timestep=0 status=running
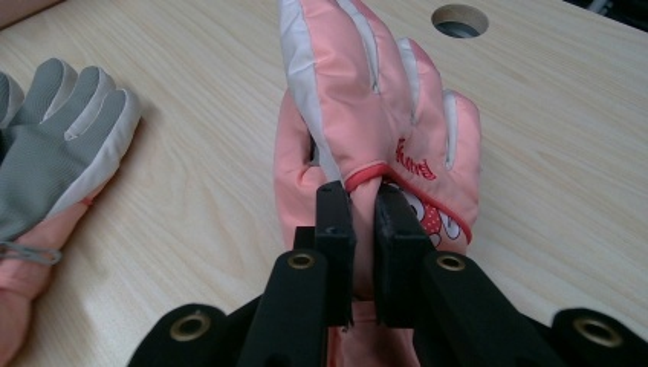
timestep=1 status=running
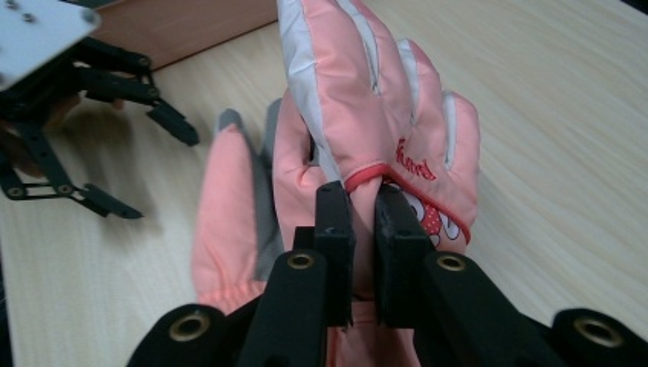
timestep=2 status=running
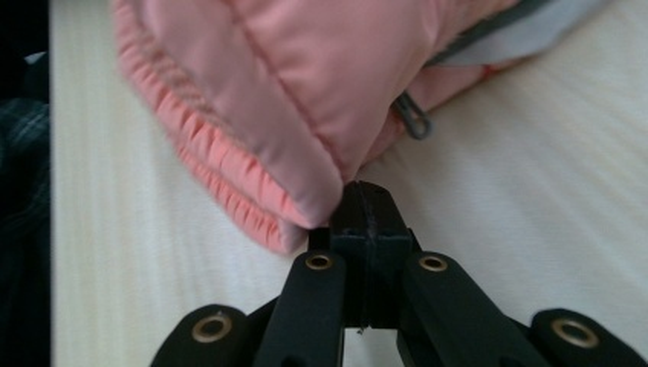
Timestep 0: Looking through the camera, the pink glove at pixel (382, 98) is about 11.4 cm away.
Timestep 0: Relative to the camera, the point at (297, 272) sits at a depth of 6.5 cm.
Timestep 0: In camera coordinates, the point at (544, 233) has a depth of 19.3 cm.
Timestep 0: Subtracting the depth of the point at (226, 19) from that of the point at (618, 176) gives -10.2 cm.
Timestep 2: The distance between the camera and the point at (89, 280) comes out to 13.6 cm.
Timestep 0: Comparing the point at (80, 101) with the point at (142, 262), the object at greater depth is the point at (80, 101).
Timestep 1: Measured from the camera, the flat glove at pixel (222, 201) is 20.0 cm away.
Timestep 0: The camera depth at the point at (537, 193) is 20.5 cm.
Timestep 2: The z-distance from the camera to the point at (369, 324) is 7.9 cm.
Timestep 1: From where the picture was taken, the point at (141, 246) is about 23.8 cm away.
